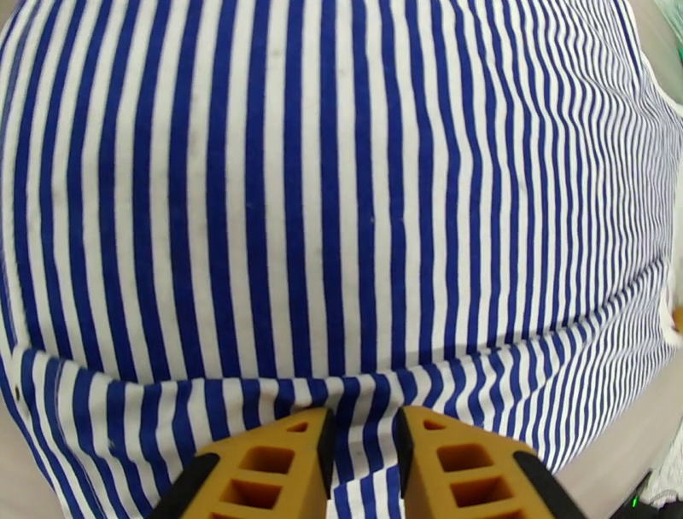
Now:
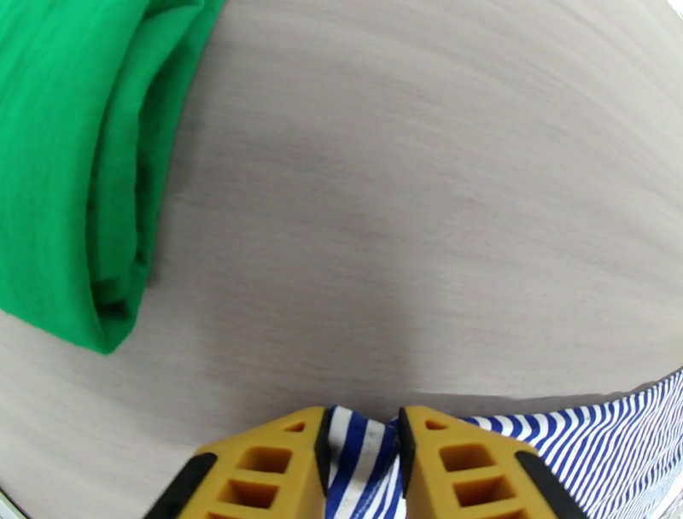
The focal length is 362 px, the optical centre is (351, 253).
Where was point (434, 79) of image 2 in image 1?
out of view
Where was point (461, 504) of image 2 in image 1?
on the gripper
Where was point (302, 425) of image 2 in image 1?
on the gripper
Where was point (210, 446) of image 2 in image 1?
on the gripper
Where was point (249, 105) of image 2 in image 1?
out of view
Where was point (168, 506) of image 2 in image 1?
on the gripper
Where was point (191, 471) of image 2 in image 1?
on the gripper
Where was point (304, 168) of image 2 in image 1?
out of view
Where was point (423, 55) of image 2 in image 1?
out of view
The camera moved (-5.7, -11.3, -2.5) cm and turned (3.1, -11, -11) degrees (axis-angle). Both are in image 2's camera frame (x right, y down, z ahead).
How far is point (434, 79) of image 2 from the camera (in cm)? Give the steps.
Same point in image 1: out of view, so can't triangulate
Depth ~ 9.4 cm
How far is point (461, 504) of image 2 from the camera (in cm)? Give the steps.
Same point in image 1: it moves with the camera, so can't triangulate
Depth ~ 5.7 cm
